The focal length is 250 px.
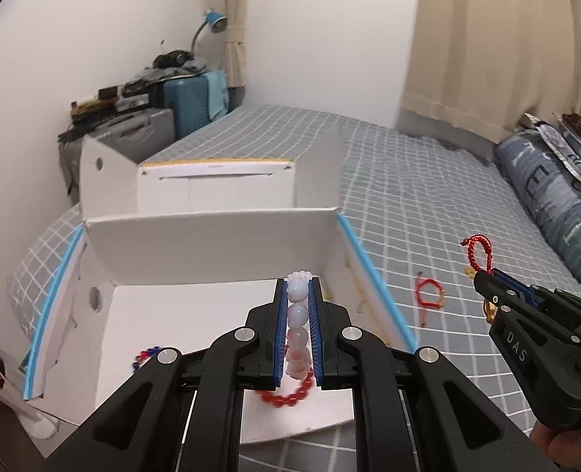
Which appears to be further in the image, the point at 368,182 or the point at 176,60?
the point at 176,60

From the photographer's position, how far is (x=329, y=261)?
0.343 metres

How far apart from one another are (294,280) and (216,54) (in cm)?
139.6

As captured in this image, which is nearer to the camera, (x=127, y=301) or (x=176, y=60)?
(x=127, y=301)

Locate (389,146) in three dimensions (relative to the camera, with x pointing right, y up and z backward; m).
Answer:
(0.430, 0.390, -0.971)

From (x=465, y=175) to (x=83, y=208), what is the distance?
1.209m

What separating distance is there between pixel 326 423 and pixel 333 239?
0.746 ft

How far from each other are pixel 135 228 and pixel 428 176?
92.6 cm

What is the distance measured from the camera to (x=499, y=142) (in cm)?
79.5

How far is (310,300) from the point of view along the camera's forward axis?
0.344 feet

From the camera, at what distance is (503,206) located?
716 millimetres

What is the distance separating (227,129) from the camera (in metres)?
0.950

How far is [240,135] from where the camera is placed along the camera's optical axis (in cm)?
91.4

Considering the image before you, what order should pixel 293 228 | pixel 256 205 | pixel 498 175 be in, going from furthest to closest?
pixel 498 175 > pixel 256 205 > pixel 293 228

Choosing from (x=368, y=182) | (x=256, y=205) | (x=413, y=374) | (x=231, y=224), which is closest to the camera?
(x=413, y=374)

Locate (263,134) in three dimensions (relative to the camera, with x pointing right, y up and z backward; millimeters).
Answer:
(-113, 410, -943)

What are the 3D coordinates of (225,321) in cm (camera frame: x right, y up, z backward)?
(-8.4, -11.0, -29.8)

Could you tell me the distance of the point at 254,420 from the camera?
8.06 inches

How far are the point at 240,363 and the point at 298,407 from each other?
8.27 inches

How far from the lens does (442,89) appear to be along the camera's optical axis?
837 mm

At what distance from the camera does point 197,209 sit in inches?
18.93

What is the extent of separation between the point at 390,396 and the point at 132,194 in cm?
51.5

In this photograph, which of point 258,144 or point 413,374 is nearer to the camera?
point 413,374
